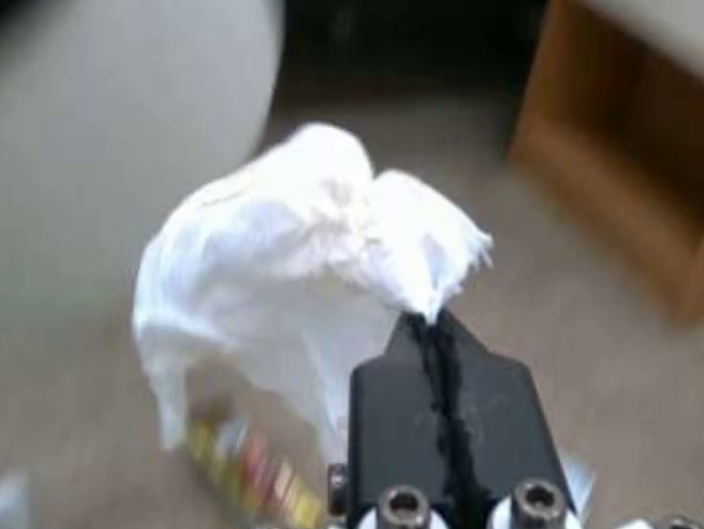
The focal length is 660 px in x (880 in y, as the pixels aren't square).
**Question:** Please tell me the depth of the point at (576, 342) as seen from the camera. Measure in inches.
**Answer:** About 38.1 inches.

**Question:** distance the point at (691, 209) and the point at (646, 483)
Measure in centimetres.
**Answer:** About 50.6 centimetres.

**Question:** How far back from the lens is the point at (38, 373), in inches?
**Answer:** About 29.2 inches.

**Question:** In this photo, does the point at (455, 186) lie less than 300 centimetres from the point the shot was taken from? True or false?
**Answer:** True.

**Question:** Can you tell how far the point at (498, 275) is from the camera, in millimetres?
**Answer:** About 1049 millimetres.

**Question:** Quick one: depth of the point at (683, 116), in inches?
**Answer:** About 47.7 inches.

